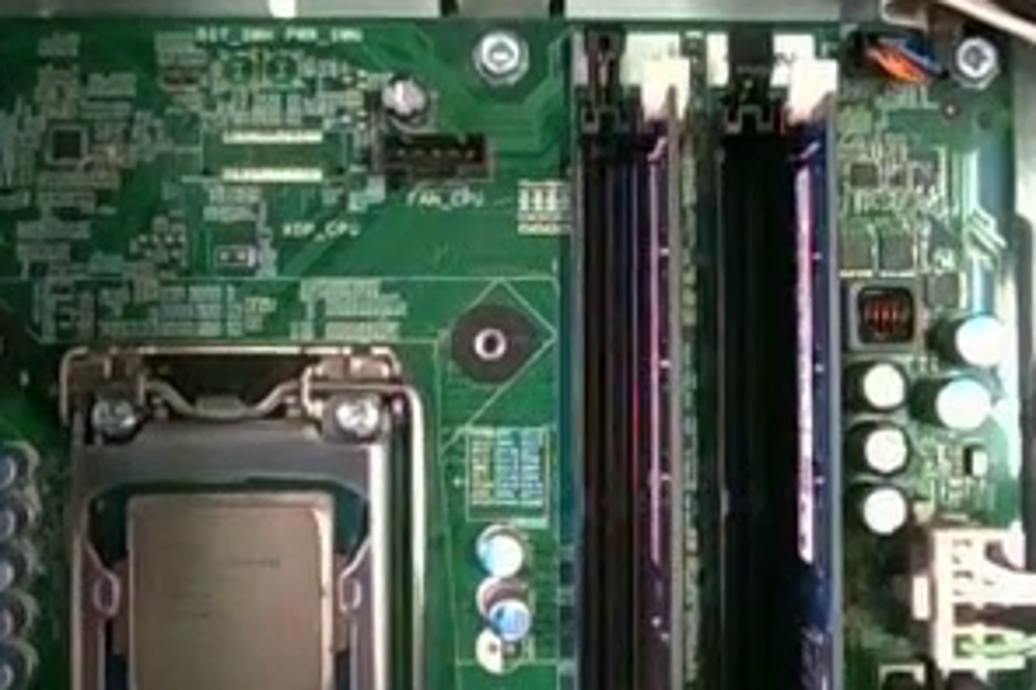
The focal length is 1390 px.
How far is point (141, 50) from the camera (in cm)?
20.9
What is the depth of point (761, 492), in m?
0.20
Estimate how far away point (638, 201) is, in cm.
20.6
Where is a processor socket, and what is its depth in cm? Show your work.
Pixel: (236, 614)
Edge pixels: (127, 605), (334, 605)
Size in pixels = 334 - 127 = 207 px
Real size ~ 3.0 cm
Distance from the camera = focal length * real size / size in pixels = 1390 * 3.0 / 207 = 20.1 cm
